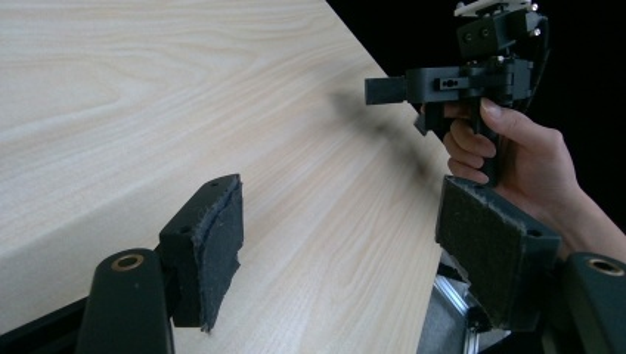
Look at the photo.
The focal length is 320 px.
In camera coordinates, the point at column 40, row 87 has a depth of 14.4 centimetres.
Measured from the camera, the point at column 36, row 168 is 12.8 centimetres away.
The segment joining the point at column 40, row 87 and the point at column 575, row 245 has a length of 39.2 centimetres.
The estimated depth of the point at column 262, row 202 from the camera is 19.2 centimetres.
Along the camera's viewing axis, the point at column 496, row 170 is 30.2 centimetres out.
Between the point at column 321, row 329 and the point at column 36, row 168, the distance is 15.2 centimetres.
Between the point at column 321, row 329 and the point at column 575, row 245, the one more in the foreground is the point at column 321, row 329.
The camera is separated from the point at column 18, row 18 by 15.3 centimetres.
